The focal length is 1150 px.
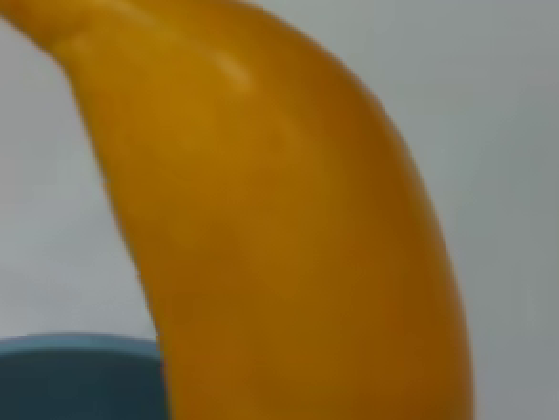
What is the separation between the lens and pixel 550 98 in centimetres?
36.2

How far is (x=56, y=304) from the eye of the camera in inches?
14.25

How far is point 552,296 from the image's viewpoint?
1.065ft

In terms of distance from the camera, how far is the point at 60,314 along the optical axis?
1.178 feet

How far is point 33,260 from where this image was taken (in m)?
0.374

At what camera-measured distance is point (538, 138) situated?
13.98 inches

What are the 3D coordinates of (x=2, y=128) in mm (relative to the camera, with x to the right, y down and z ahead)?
(-99, -29, 410)

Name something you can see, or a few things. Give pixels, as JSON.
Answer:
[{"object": "long yellow-orange banana", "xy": [260, 300]}]

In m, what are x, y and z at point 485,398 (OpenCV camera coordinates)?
(0.055, 0.050, 0.313)

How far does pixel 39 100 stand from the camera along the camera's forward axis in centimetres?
41.4

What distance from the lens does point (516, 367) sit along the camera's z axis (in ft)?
1.035

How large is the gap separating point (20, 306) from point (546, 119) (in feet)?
0.571
